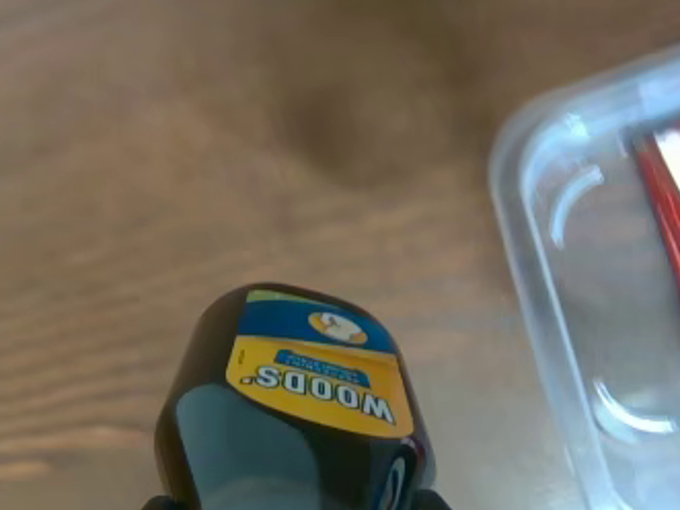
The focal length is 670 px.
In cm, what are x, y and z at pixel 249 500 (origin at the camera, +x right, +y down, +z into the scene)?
(-1.3, 3.4, 9.1)

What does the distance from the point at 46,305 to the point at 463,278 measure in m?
0.20

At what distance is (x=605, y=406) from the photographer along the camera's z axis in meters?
0.26

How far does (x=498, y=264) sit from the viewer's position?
27.1 centimetres

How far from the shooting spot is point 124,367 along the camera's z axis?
0.30 meters

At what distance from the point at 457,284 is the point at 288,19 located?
132mm

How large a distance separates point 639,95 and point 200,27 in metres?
0.18

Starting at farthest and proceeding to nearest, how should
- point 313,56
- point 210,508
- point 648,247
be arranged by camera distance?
point 313,56 → point 648,247 → point 210,508

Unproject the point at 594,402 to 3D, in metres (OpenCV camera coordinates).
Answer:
(0.097, 0.057, 0.264)

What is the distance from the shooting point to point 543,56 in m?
0.27

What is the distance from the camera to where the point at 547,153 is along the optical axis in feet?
0.88

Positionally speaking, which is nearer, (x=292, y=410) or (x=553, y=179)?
(x=292, y=410)

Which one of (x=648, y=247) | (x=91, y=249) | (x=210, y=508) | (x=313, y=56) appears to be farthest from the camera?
(x=91, y=249)

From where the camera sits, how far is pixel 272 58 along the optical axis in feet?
0.95

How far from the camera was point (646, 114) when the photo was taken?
10.21 inches

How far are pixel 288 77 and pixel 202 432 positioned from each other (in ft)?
0.69

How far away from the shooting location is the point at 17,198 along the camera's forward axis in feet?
1.04

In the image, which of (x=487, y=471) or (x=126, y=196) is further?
(x=126, y=196)

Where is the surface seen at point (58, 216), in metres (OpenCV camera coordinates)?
(-0.136, -0.018, 0.311)

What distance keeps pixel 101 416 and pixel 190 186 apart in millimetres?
119

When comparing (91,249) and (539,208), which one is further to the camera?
(91,249)

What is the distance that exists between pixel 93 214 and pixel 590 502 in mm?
247

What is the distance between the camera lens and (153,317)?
0.30m
